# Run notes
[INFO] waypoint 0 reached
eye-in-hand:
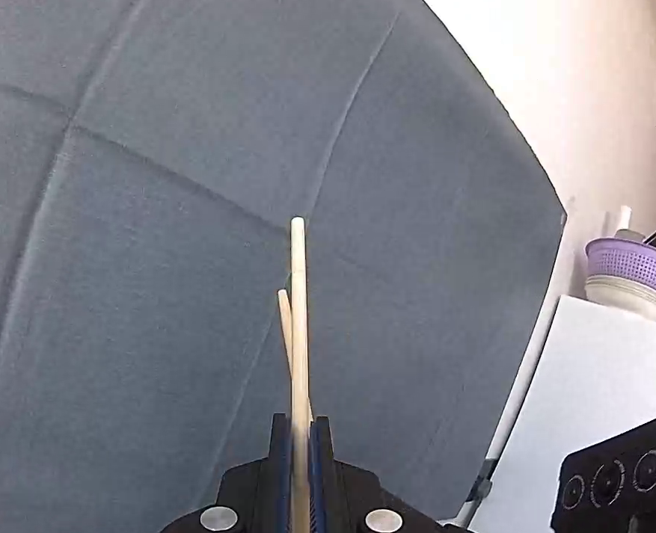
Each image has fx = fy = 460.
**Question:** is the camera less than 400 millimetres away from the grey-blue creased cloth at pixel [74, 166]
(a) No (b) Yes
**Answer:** b

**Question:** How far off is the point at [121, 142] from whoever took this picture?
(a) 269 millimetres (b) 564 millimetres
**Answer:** a

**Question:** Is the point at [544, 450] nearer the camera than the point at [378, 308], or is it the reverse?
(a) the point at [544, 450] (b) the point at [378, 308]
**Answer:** b

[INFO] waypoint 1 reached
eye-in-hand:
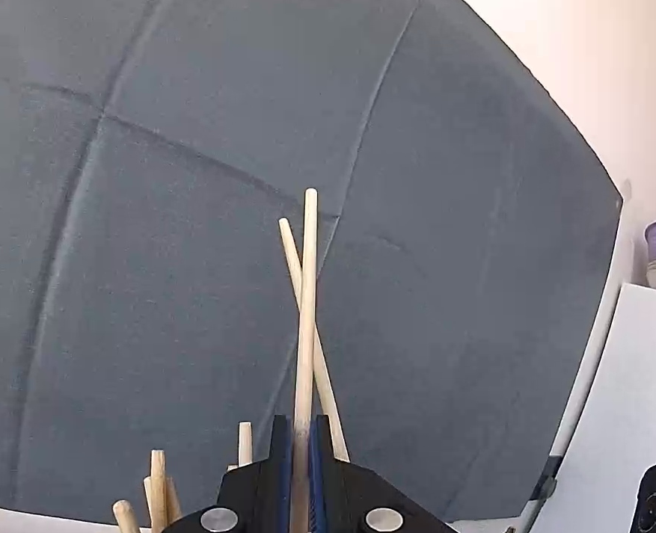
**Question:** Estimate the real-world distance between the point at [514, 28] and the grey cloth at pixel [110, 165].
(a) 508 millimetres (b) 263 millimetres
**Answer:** a

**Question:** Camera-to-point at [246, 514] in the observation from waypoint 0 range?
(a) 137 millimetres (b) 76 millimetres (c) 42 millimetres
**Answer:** b

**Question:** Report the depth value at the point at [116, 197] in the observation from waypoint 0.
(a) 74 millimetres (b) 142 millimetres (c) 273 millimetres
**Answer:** c

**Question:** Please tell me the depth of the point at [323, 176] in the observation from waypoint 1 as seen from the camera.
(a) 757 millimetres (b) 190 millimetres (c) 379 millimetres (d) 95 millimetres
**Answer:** c

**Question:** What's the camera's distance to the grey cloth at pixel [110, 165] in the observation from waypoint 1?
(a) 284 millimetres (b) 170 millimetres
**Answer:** a

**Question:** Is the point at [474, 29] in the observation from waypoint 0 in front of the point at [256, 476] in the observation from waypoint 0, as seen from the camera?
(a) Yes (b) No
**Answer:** b

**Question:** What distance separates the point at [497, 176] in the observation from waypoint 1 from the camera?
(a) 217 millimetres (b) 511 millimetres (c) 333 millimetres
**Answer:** b

